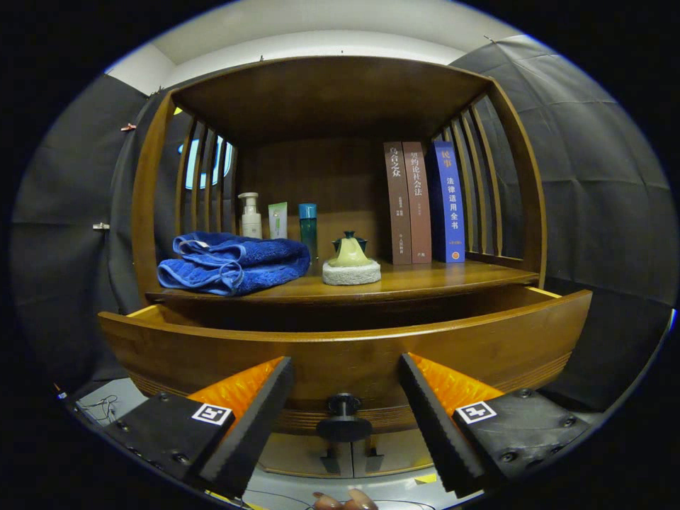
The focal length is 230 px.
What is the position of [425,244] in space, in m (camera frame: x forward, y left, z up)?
(0.402, -0.155, 0.023)

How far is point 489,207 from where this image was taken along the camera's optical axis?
14.41 inches

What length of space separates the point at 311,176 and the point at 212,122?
0.997 ft

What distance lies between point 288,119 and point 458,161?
0.385 metres

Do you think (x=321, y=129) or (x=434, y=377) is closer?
(x=434, y=377)

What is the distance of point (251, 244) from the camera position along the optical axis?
268 millimetres

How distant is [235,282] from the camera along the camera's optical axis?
22.0 centimetres

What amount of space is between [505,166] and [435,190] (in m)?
0.595

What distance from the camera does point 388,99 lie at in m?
0.349

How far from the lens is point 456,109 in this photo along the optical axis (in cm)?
34.6

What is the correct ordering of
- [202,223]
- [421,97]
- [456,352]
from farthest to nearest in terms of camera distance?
1. [202,223]
2. [421,97]
3. [456,352]

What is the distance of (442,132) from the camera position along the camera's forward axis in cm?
45.2

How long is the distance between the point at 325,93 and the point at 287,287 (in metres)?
0.394

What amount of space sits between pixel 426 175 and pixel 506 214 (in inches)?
22.11

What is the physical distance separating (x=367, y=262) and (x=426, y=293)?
8.9cm

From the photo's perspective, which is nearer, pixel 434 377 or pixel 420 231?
pixel 434 377

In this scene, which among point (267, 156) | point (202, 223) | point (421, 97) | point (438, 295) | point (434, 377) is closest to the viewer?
point (434, 377)

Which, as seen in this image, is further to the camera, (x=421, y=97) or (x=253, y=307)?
(x=421, y=97)

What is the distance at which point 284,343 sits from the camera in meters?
0.135

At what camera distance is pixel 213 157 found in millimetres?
423

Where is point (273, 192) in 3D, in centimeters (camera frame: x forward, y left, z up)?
(57.9, 17.6, 19.2)

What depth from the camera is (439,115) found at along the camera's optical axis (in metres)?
0.392

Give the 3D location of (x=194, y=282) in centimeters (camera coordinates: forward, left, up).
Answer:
(23.0, 16.9, -3.5)
